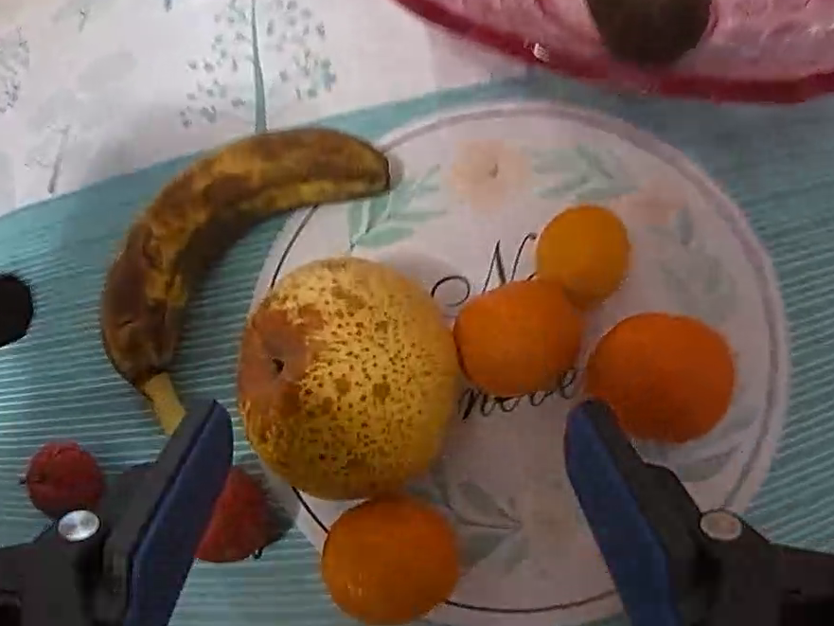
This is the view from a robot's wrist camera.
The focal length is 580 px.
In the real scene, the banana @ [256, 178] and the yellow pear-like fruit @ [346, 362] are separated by 10.2 cm, point to point.
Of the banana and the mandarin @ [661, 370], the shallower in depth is the mandarin.
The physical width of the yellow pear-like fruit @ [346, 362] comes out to 6.4 cm.
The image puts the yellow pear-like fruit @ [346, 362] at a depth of 14.4 cm.
